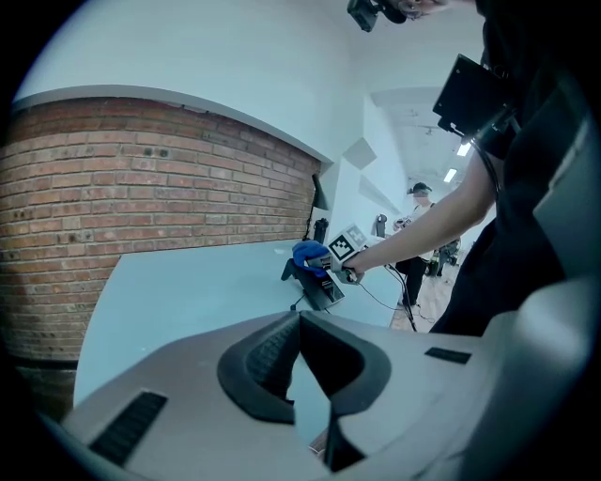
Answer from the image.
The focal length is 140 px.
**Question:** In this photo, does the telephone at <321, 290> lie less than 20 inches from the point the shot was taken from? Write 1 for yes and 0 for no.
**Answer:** 1

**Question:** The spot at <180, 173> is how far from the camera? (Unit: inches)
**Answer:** 19.5 inches.

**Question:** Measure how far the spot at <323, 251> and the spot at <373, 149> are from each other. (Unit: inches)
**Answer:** 47.4 inches.

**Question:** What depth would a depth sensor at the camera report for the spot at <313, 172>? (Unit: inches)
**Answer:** 43.2 inches.

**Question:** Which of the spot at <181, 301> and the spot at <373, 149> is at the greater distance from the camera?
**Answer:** The spot at <373, 149>.

